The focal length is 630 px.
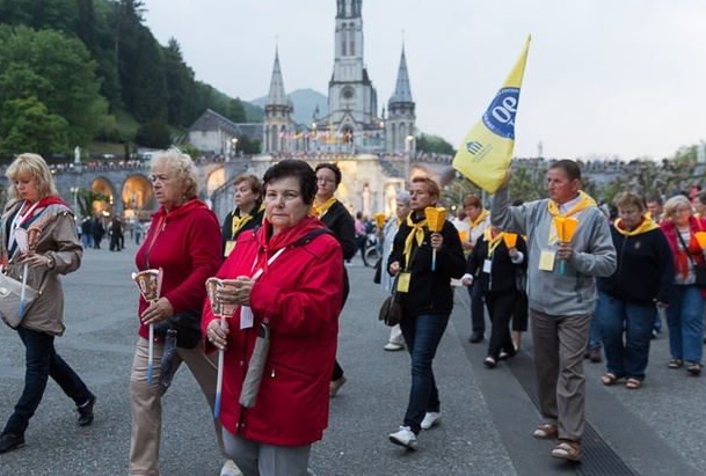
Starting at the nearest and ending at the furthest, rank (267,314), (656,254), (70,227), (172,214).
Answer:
(267,314) < (172,214) < (70,227) < (656,254)

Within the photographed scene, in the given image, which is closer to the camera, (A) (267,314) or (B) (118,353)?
(A) (267,314)

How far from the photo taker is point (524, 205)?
4.74 metres

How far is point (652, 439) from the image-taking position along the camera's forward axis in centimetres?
468

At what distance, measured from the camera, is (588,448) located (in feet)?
14.7

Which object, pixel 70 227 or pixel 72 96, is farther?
pixel 72 96

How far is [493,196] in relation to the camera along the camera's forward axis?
4572mm

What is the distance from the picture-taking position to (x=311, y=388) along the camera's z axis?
2481 millimetres

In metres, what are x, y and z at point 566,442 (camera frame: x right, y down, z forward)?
(1.42, 1.37, 4.17)

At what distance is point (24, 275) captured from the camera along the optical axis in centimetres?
411

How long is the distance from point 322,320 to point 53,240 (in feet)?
8.69

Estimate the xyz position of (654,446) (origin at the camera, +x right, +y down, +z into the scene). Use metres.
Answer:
(2.19, 1.52, 4.53)

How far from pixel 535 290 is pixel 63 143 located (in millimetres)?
64542

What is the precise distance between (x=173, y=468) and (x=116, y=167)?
6617cm

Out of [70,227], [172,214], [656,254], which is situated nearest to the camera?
[172,214]

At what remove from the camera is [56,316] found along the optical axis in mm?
4220

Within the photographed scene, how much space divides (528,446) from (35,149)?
6345cm

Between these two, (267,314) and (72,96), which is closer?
(267,314)

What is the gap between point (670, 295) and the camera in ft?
21.0

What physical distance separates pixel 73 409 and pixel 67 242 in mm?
1524

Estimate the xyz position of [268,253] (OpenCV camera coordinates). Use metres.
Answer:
(-0.35, 0.06, 2.59)

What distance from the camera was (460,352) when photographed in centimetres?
761

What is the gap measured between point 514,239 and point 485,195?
23635 mm
